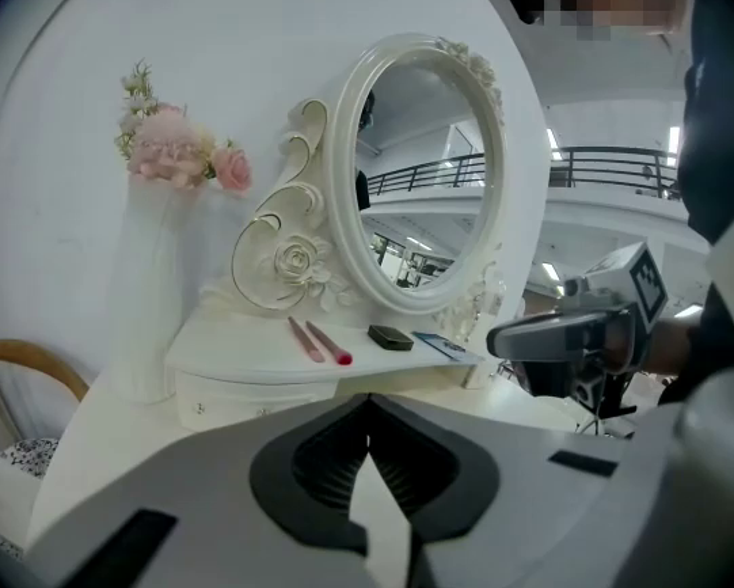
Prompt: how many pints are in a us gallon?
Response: 8 pints

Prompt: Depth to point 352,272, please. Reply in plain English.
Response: Looking through the camera, point 352,272 is about 0.334 m away.

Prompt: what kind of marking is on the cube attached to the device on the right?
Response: a black and white square code-like marker

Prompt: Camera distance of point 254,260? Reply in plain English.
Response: Point 254,260 appears at a camera distance of 0.256 m.

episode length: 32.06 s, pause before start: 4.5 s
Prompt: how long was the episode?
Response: 32.06 s

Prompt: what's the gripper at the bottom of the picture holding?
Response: nothing

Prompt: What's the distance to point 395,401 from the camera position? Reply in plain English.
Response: Measured from the camera, point 395,401 is 0.097 m away.

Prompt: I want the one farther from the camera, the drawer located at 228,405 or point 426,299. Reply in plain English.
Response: From the camera's viewpoint, the farther of the drawer located at 228,405 and point 426,299 is point 426,299.

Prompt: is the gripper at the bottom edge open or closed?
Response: it looks closed, with its black tips meeting at the front.

